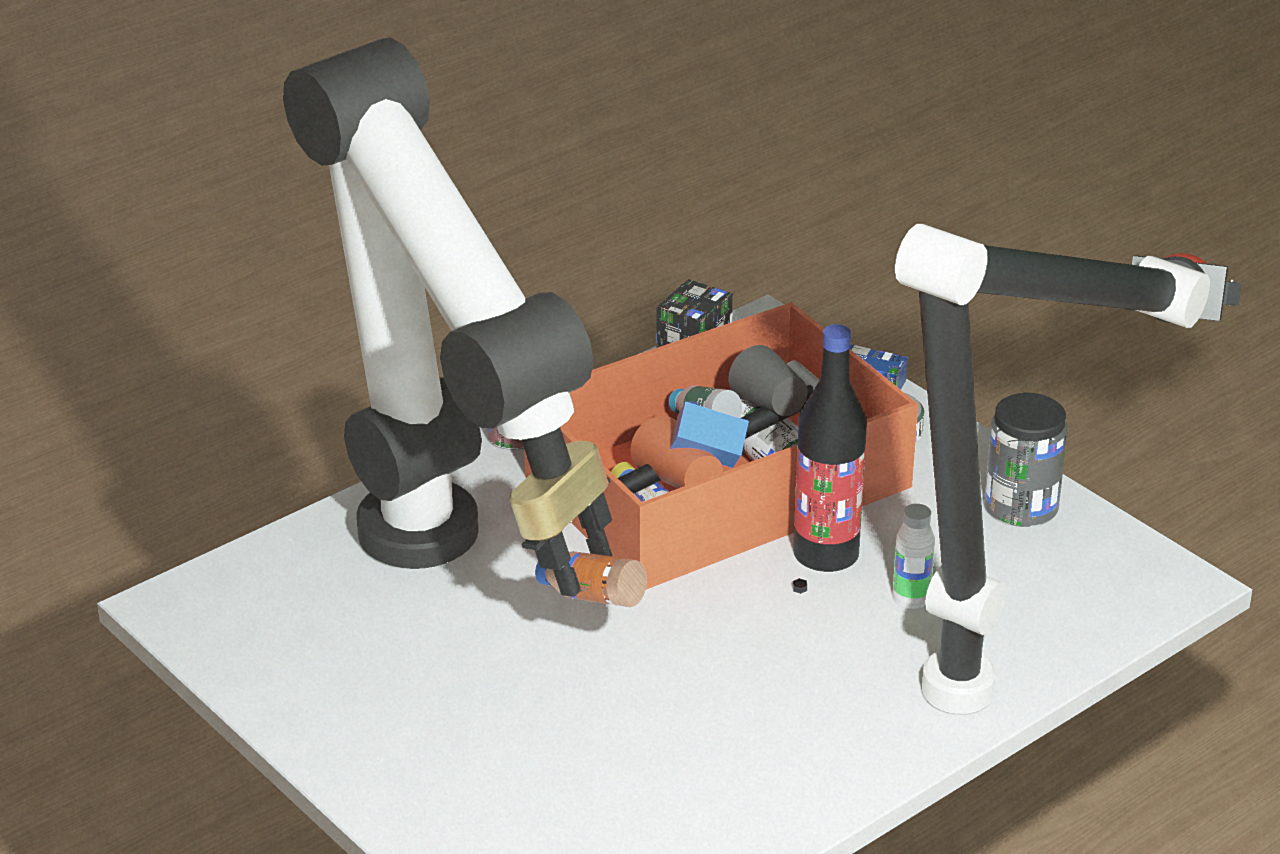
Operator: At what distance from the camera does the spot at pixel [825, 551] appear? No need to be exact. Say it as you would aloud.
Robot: Three hundred ten centimetres
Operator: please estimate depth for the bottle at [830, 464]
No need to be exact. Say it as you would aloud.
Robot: Three hundred three centimetres
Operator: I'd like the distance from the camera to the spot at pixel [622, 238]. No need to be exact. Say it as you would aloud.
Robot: Four hundred ninety-seven centimetres
